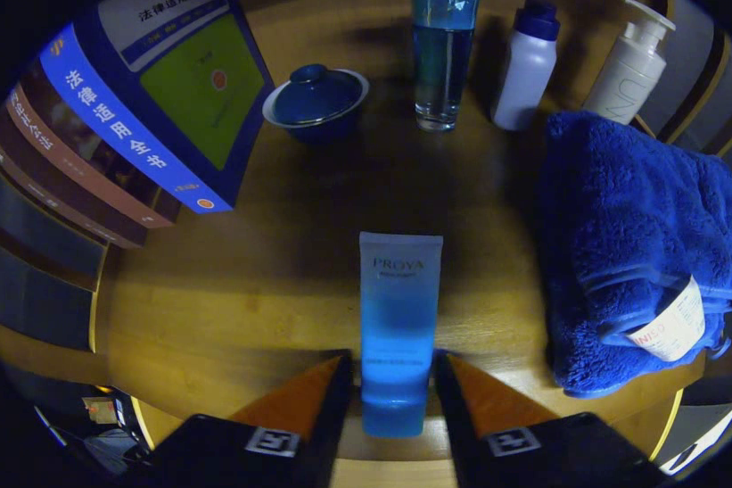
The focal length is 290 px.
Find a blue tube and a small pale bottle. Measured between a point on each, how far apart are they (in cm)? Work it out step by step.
Blue tube: pixel (398, 317), depth ≈ 12.7 cm
Small pale bottle: pixel (525, 66), depth ≈ 13.5 cm
Offset across the image ≈ 18.4 cm
Depth offset = 13.5 − 12.7 = 0.8 cm
Total distance = √(offset across the image² + depth offset²) = √(18.4² + 0.8²) = 18.4 cm
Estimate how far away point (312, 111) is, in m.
0.17
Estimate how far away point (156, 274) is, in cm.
17.5
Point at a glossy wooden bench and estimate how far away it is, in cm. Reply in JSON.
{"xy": [266, 289], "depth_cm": 17.0}
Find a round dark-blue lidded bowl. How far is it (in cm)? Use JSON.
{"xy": [316, 101], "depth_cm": 16.9}
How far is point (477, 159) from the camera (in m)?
0.20
